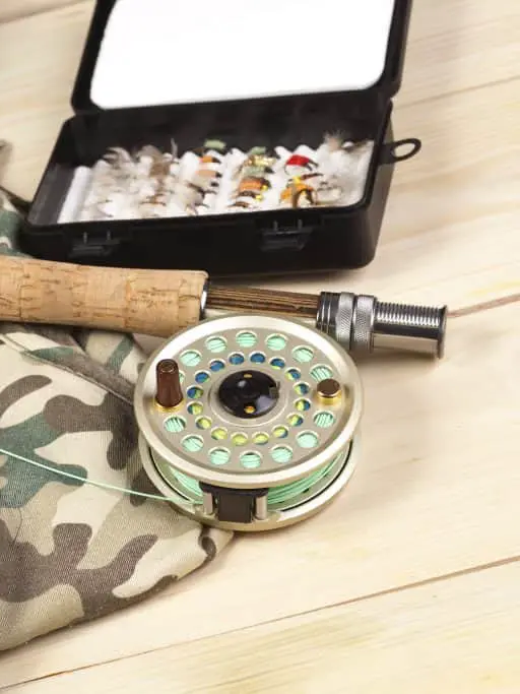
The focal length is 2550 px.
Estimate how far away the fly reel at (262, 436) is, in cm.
98.0
